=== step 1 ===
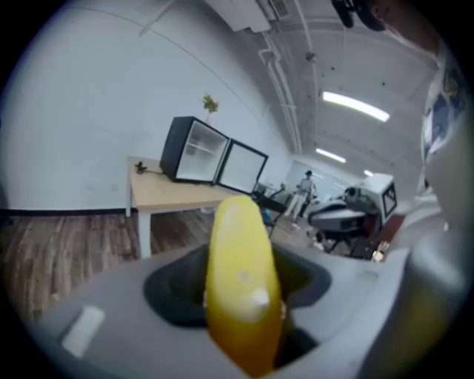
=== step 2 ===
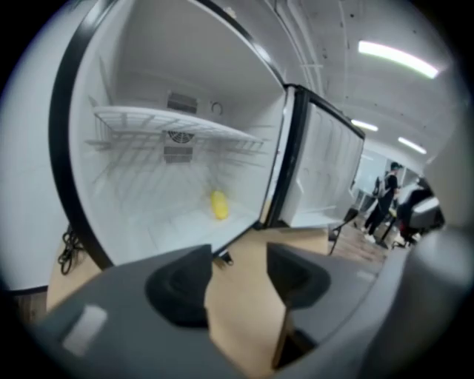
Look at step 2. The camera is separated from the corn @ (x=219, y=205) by 1.1 feet.
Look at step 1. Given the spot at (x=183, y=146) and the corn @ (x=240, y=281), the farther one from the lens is the spot at (x=183, y=146).
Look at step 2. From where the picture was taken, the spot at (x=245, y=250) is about 1.0 feet away.
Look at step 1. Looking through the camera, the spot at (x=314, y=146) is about 14.0 feet away.
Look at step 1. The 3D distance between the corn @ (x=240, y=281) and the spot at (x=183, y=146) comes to 2.6 feet.
